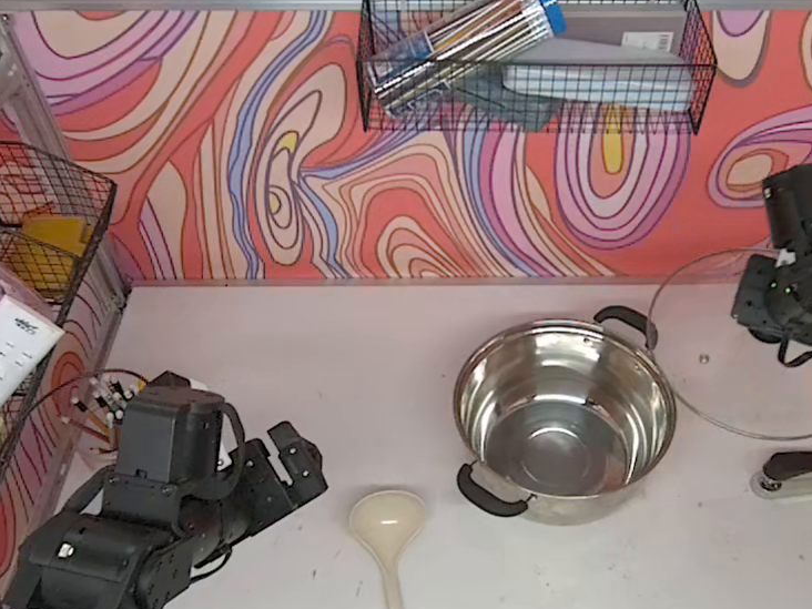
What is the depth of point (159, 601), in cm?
48.6
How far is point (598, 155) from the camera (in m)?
1.11
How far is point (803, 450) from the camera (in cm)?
96.6
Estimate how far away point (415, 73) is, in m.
0.81
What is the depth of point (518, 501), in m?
0.86
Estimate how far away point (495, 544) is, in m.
0.95
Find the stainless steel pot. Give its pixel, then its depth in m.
(561, 420), 1.068 m
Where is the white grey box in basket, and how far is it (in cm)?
(630, 56), 89.8 cm
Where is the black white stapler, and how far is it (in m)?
(783, 474), 0.969 m
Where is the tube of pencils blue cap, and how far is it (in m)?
(439, 62), 0.811 m
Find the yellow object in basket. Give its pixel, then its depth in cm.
(50, 245), 79.1 cm
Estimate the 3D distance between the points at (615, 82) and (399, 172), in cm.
34.2
